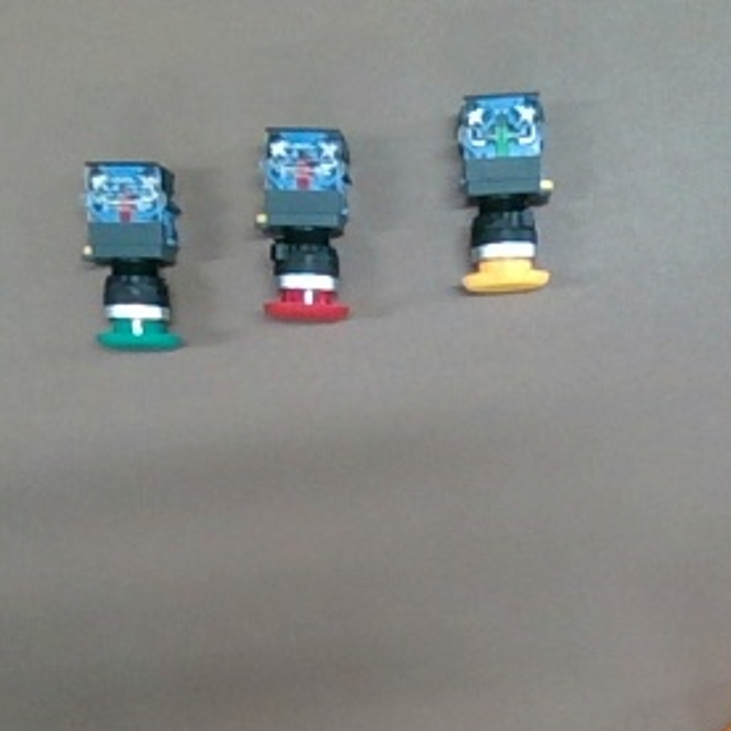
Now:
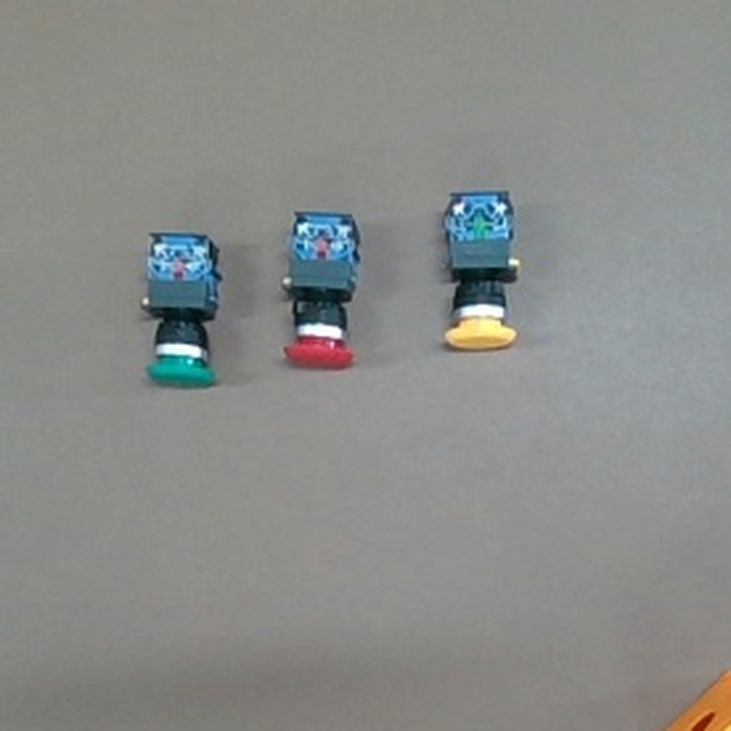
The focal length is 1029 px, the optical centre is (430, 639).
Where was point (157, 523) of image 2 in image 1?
[125, 513]
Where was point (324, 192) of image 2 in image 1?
[303, 93]
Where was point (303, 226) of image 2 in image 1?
[278, 146]
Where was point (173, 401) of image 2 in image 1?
[131, 368]
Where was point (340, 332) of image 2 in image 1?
[331, 281]
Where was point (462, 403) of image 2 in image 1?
[483, 359]
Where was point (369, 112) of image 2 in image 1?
out of view
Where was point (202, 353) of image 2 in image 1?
[163, 313]
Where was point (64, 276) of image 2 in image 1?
out of view
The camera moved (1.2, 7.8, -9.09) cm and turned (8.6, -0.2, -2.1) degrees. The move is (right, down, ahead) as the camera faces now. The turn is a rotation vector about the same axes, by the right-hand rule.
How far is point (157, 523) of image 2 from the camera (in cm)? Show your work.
In image 1: (125, 513)
Lens distortion: small
Corrected for the turn = (125, 513) rotated by (-8.6, 0.2, 2.1) degrees = (133, 657)
Parallax in y = 657 - 523 = 134 px
Pixels from centre = 657 - 639 = 18 px
Depth = (focal length * move down - pixels from centre * move ahead) / parallax = (1029 * 7.8 - 18 * (-9.09)) / 134 = (8026.2 - (-163.62)) / 134 = 8189.82 / 134 = 61.1 cm
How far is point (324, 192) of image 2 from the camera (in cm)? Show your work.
In image 1: (303, 93)
Lens distortion: small
Corrected for the turn = (303, 93) rotated by (-8.6, 0.2, 2.1) degrees = (331, 274)
Parallax in y = 274 - 192 = 82 px
Pixels from centre = 274 - 639 = -365 px
Depth = (focal length * move down - pixels from centre * move ahead) / parallax = (1029 * 7.8 - (-365) * (-9.09)) / 82 = (8026.2 - 3317.85) / 82 = 4708.35 / 82 = 57.4 cm
